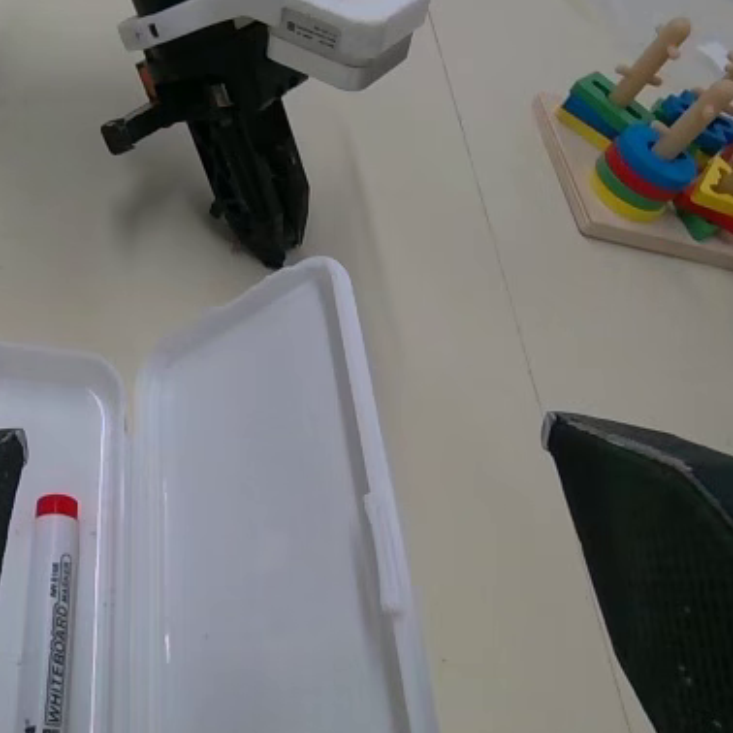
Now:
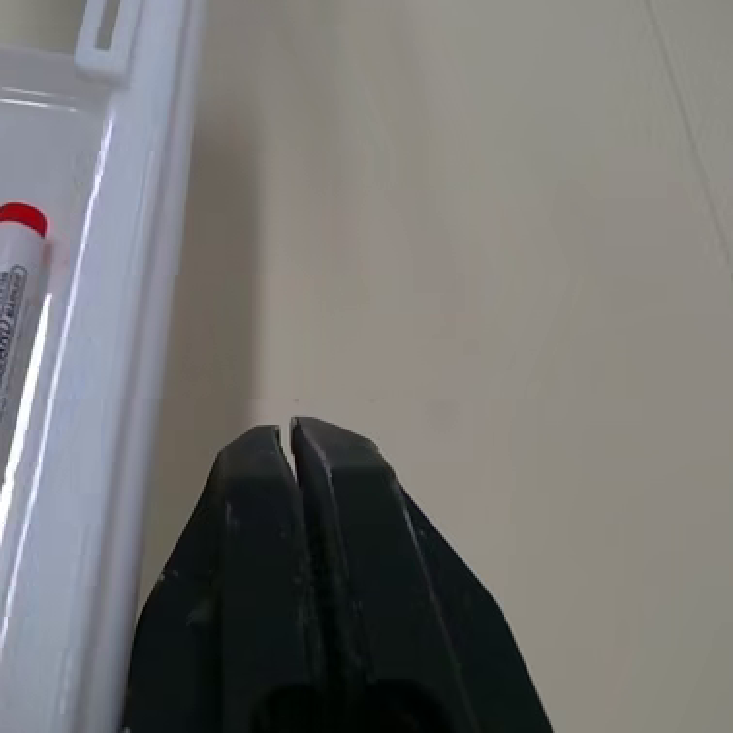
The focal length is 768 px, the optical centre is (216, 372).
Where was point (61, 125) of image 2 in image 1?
[81, 413]
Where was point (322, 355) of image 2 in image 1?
hidden
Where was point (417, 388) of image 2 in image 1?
hidden
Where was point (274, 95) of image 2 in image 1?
hidden
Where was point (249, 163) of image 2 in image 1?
hidden
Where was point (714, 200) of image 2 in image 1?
hidden
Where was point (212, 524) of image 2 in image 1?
on the gripper
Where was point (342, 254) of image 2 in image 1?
hidden
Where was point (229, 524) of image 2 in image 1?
on the gripper
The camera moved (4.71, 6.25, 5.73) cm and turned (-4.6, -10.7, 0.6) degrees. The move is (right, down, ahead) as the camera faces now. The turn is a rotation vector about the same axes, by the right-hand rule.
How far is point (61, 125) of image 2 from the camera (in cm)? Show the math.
Match in image 1: (81, 413)
Lens distortion: small
Without the rotation = (81, 413) rotated by (4.6, 10.7, -0.6) degrees = (226, 352)
Shift in y = 352 - 125 = 227 px
Pixels from centre = 352 - 372 = -20 px
Depth = (focal length * move down - pixels from centre * move ahead) / shift = (768 * 6.25 - (-20) * 5.73) / 227 = (4800 - (-114.6)) / 227 = 4914.6 / 227 = 21.7 cm
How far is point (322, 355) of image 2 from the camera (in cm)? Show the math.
Match in image 1: hidden, so can't triangulate
Depth ≈ 19.8 cm
